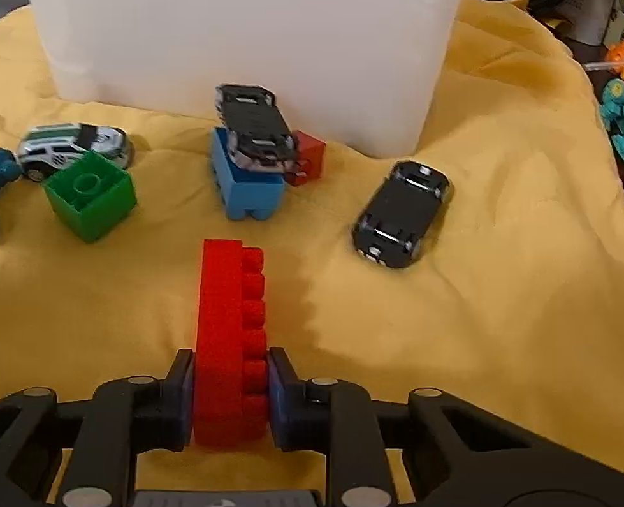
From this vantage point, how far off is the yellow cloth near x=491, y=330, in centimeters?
18.5
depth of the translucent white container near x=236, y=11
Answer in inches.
8.4
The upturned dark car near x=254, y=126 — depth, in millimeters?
214
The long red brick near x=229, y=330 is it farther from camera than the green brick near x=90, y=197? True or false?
False.
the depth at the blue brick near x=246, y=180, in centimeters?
20.6
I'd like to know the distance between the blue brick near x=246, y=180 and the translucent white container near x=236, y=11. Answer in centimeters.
8.9
